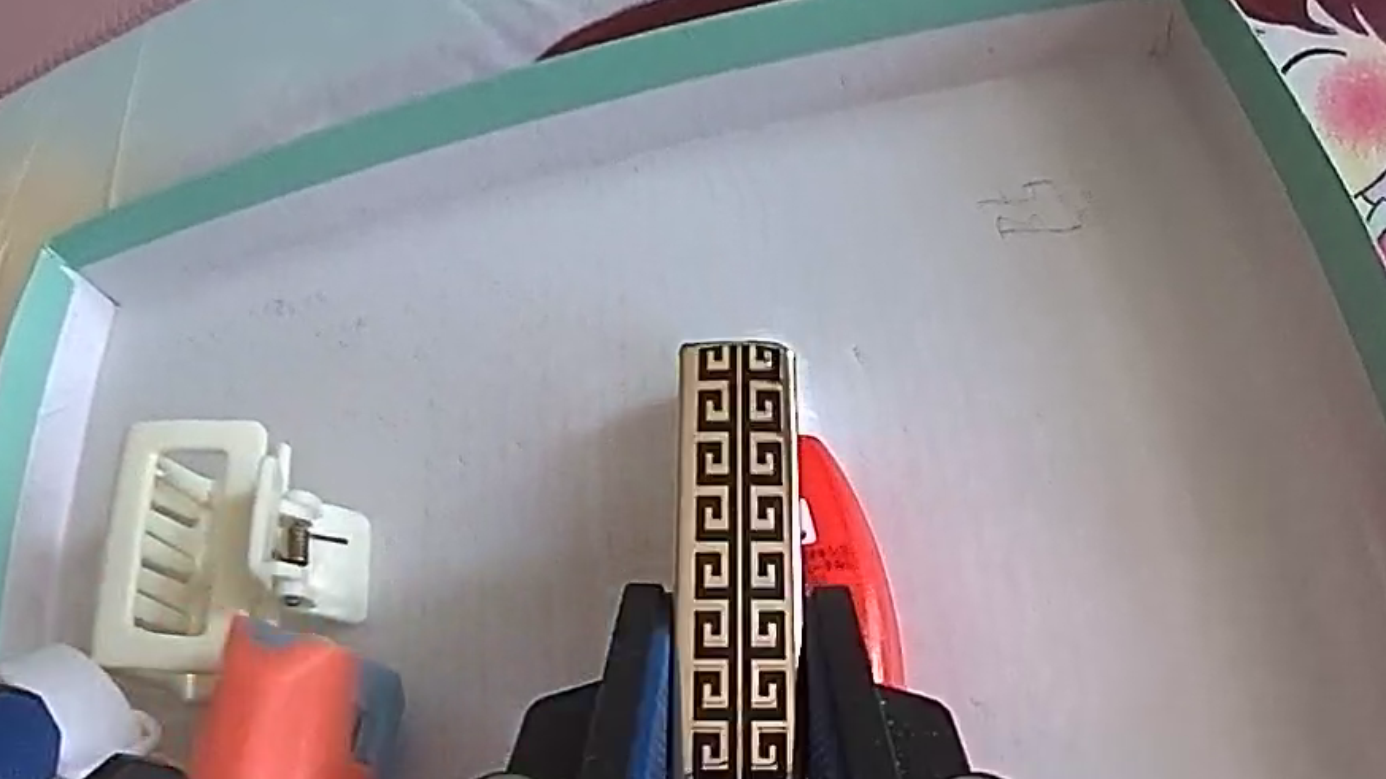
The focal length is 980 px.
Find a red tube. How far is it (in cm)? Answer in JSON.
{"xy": [843, 525], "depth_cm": 14.5}
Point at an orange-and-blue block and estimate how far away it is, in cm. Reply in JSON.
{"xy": [294, 744], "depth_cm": 12.2}
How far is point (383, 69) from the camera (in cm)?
26.1
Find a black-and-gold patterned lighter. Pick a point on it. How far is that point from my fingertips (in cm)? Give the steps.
Where the fingertips would meet: pixel (731, 628), depth ~ 12.9 cm
Black-and-gold patterned lighter: pixel (740, 556), depth ~ 11.5 cm
Ahead = object depth - fingertip depth = 11.5 - 12.9 = -1.4 cm
Right of the fingertips ~ 0.1 cm
Down from the fingertips ~ -1.3 cm
Distance = sqrt(ahead**2 + right**2 + down**2) = sqrt((-1.4)**2 + 0.1**2 + (-1.3)**2) = 1.9 cm
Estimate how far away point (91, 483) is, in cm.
20.9
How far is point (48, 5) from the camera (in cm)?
39.6
